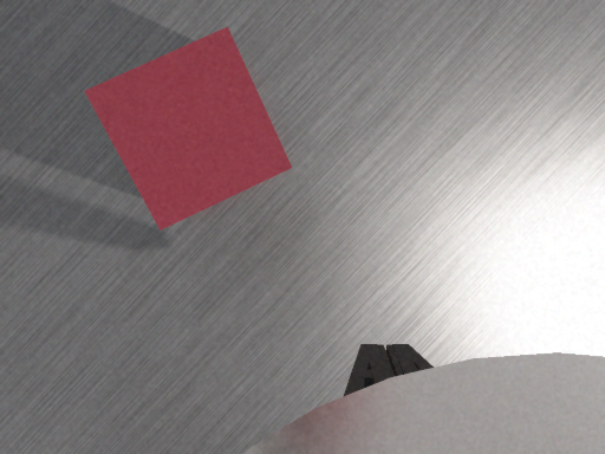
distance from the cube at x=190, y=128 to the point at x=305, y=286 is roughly 0.067m
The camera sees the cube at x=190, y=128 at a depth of 0.100m.
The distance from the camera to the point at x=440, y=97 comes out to 0.142m.
